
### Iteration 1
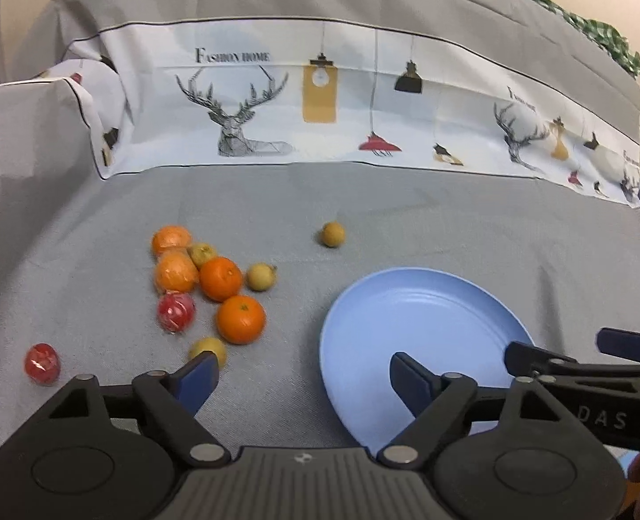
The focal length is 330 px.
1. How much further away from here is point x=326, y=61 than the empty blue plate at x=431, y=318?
Looks like 0.225 m.
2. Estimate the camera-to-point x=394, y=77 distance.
Point x=394, y=77 sits about 0.539 m away.
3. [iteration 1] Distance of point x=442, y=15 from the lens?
Somewhere near 0.481 m.
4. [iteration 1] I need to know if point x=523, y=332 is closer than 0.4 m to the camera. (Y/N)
Y.

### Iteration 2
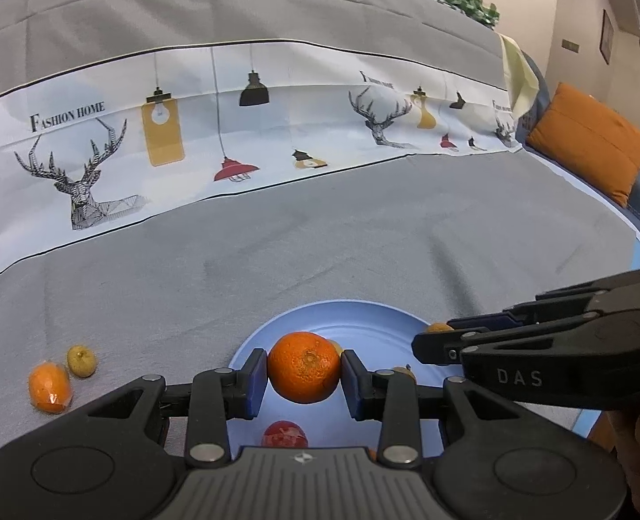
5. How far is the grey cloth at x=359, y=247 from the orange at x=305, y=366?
Looks like 0.279 m.
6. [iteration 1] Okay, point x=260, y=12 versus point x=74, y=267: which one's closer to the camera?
That's point x=74, y=267.

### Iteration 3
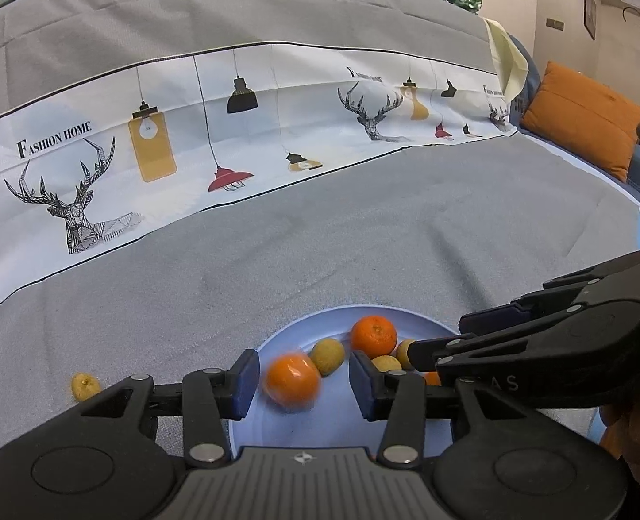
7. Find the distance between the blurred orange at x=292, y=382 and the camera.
About 0.208 m from the camera.
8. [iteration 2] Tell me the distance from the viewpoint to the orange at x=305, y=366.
Depth: 0.135 m.
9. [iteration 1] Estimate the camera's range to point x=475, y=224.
About 0.430 m from the camera.
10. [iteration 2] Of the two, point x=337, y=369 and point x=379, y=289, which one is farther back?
point x=379, y=289
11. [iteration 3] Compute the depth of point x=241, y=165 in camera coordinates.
Close to 0.546 m.
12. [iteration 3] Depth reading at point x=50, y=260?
It's roughly 0.343 m from the lens.
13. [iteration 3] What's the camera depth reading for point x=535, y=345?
It's 0.092 m away.
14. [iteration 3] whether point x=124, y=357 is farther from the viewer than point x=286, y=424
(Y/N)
Y.
